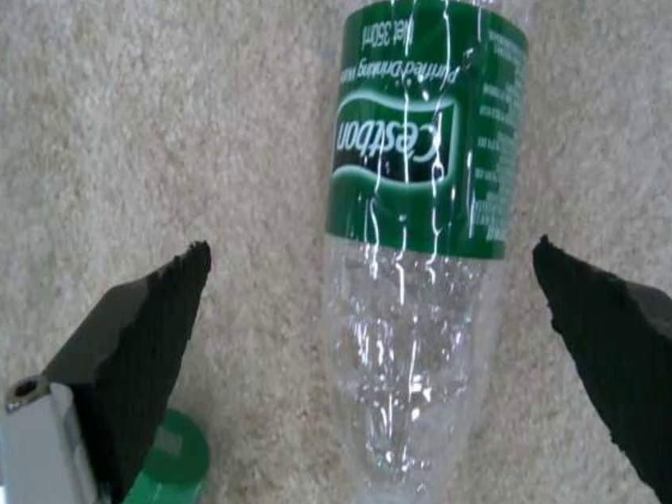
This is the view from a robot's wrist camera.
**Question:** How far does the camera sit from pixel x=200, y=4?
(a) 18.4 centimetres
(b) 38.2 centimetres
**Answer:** a

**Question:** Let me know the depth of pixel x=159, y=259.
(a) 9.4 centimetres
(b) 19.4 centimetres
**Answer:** b

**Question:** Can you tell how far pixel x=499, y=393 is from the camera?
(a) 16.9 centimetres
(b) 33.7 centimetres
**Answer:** a

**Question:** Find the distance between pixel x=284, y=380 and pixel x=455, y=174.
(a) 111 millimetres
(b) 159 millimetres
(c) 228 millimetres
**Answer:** a

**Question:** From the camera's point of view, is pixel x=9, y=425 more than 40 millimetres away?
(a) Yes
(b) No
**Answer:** a

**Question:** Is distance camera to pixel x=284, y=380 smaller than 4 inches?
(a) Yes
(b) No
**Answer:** b

